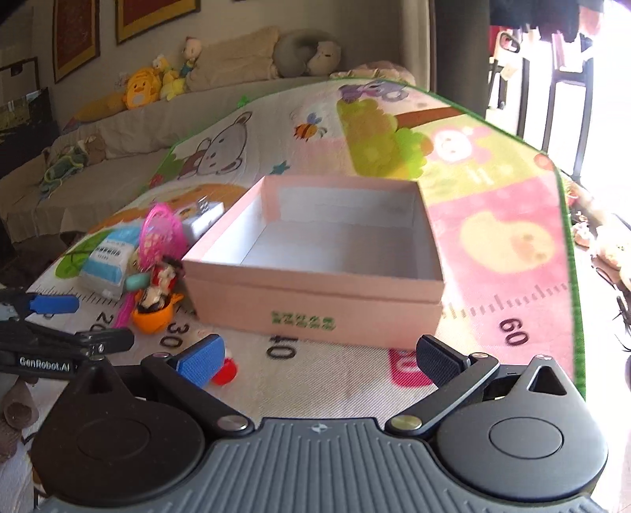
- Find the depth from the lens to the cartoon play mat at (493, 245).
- 30.6 cm.
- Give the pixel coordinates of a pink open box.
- (316, 304)
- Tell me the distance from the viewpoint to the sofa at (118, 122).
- 129.1 cm.
